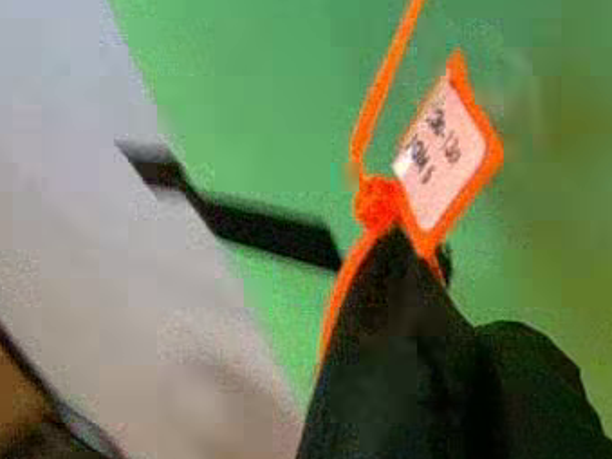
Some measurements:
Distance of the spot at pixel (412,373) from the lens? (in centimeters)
~6.6 centimeters.
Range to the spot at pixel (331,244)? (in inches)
~7.0 inches.
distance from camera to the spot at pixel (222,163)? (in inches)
~7.4 inches.
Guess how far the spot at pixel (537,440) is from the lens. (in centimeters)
~6.4 centimeters.
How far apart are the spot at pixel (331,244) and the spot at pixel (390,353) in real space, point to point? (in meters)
~0.109 meters.
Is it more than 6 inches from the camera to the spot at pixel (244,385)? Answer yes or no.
Yes.
